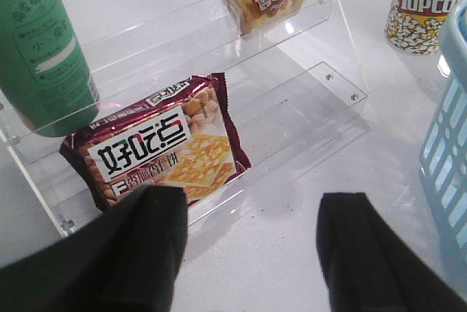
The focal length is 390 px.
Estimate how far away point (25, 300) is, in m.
0.06
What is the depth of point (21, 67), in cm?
27.6
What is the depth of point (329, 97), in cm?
51.4
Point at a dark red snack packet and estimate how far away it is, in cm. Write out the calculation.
Position in the image: (174, 139)
Edges: (89, 187), (231, 120)
Size in the image = √((231 − 89)² + (187 − 120)²) = 157 px
Physical size ≈ 13.6 cm
Distance = focal length × physical size / size in the image = 390 × 13.6 / 157 = 33.8 cm
